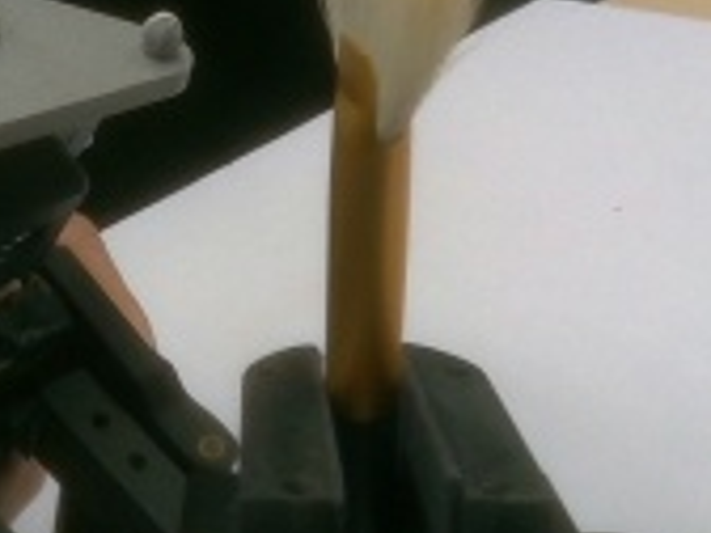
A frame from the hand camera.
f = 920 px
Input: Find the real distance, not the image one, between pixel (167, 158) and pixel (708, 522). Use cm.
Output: Roughly 72.3 cm.
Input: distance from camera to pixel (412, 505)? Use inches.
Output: Roughly 3.4 in.
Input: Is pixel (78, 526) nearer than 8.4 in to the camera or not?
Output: Yes.
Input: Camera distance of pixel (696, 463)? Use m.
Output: Roughly 0.277 m.
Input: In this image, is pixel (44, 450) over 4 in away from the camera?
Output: Yes.
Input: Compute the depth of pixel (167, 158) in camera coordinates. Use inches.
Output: Roughly 35.4 in.
